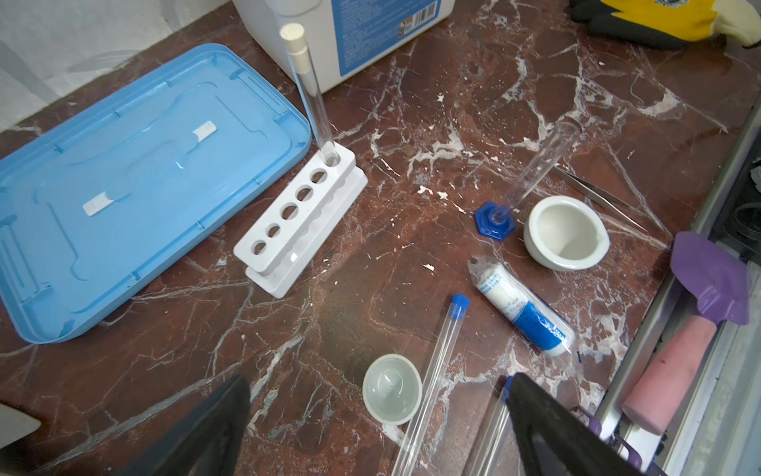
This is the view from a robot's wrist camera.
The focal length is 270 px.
<question>left or right: gripper position relative to the blue label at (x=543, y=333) in the image?</question>
<answer>left</answer>
<question>As pictured, are the gripper fingers to the left or the right of the blue-capped test tube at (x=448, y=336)?</question>
<answer>left</answer>
<question>If the gripper travels 20 cm the way it's pointing, do its fingertips pass the point level with the blue label?</question>
<answer>yes</answer>
